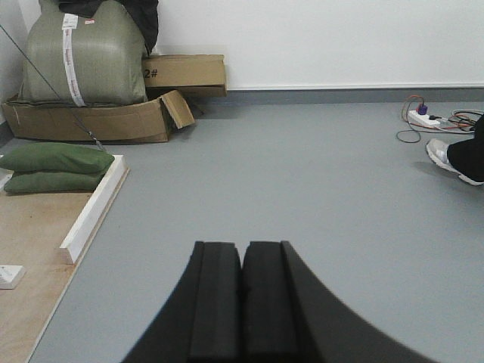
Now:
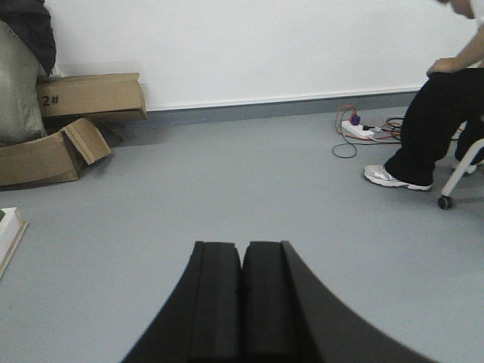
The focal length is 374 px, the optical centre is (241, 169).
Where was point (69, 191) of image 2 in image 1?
[160, 150]
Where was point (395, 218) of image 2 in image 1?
[452, 196]
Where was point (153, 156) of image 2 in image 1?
[230, 129]
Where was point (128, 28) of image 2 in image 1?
[219, 14]
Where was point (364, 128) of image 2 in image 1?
[430, 118]
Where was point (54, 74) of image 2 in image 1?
[153, 52]
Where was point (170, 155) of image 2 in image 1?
[245, 128]
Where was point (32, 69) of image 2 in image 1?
[140, 46]
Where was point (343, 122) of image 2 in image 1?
[410, 111]
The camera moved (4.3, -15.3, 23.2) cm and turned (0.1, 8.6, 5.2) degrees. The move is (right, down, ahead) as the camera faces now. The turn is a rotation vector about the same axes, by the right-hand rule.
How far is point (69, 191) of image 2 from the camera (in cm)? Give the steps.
Match in image 1: (160, 150)
Lens distortion: small
With the camera's turn undone = (160, 150) rotated by (-0.1, -8.6, -5.2) degrees = (97, 160)
Shift in y = 160 - 191 = -31 px
Pixels from centre = 160 - 169 = -9 px
Depth = (focal length * move down - pixels from centre * move ahead) / shift = (374 * (-15.3) - (-9) * 23.2) / (-31) = (-5722.2 - (-208.8)) / (-31) = -5513.4 / (-31) = 177.9 cm
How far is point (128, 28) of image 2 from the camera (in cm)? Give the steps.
Match in image 1: (219, 14)
Lens distortion: small
With the camera's turn undone = (219, 14) rotated by (-0.1, -8.6, -5.2) degrees = (147, 16)
Shift in x = 147 - 128 = 19 px
Pixels from centre = 147 - 241 = -94 px
Depth = (focal length * move right - pixels from centre * move ahead) / shift = (374 * 4.3 - (-94) * 23.2) / 19 = (1608.2 - (-2180.8)) / 19 = 3789 / 19 = 199.4 cm
